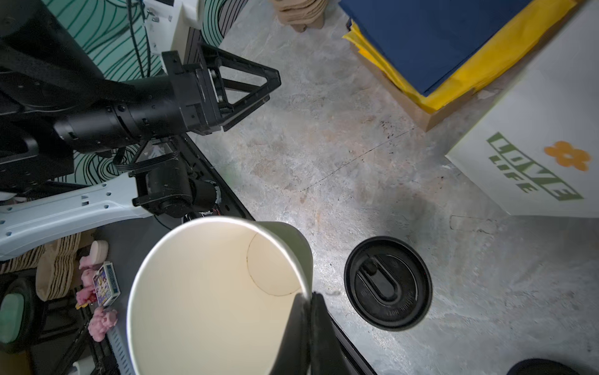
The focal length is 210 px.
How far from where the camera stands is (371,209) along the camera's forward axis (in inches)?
13.70

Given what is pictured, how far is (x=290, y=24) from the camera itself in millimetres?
409

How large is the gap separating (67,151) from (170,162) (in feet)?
0.51

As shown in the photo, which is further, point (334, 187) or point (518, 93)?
point (334, 187)

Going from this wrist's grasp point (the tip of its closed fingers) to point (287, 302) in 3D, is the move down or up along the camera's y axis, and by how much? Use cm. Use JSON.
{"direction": "down", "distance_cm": 3.2}

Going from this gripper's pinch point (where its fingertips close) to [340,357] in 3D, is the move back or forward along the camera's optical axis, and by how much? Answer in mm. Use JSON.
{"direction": "back", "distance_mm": 36}

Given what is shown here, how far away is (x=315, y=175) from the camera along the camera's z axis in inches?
15.47

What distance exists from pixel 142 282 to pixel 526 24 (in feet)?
1.53

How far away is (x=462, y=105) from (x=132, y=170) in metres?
0.52

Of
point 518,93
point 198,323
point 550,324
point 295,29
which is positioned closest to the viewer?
point 198,323

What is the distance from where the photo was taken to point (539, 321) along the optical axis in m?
0.26

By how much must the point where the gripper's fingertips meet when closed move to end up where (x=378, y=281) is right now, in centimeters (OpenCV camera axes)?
(7.3, 4.2, 12.2)

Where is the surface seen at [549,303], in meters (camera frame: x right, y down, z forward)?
(0.293, 0.135, 0.255)

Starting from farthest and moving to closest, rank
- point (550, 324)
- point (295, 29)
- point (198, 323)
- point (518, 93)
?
point (295, 29)
point (550, 324)
point (518, 93)
point (198, 323)

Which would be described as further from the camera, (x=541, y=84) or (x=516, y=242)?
(x=516, y=242)

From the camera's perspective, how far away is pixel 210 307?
0.413ft

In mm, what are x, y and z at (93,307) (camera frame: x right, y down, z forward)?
(-585, 314, 574)

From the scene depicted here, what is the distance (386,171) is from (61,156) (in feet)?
1.28

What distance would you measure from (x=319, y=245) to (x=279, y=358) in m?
0.32

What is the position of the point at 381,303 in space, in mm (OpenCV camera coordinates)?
(74, 112, 213)

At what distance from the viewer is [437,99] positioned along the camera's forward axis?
0.989ft

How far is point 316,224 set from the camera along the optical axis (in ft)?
1.24

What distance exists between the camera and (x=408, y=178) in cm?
33.3

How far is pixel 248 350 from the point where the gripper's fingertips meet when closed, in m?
0.06

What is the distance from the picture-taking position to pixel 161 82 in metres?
0.20

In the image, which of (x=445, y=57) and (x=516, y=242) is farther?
(x=445, y=57)

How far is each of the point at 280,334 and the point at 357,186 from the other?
26.5 centimetres
